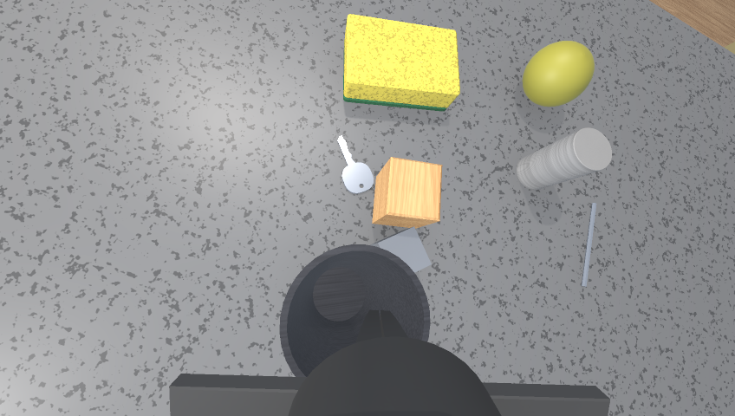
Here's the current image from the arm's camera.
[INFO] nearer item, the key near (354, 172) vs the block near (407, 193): The block.
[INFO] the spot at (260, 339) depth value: 209 mm.
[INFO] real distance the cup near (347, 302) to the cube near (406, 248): 64 mm.
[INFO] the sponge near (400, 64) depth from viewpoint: 236 mm.
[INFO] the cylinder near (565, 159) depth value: 222 mm.
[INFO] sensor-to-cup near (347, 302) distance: 221 mm.
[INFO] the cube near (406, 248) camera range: 210 mm.
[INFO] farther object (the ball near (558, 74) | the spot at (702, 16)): The spot at (702, 16).
